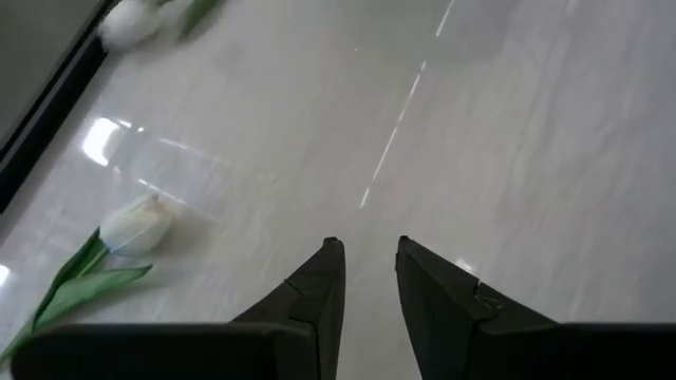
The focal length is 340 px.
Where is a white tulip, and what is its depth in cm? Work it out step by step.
Position in the image: (134, 227)
Endpoints: (122, 208), (150, 248)
Size in pixels = √((150 - 122)² + (248 - 208)²) = 49 px
True size ≈ 3.3 cm
Depth = focal length × true size / size in pixels = 340 × 3.3 / 49 = 22.9 cm
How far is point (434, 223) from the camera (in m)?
0.239
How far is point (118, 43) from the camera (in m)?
0.310
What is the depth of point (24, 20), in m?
0.320
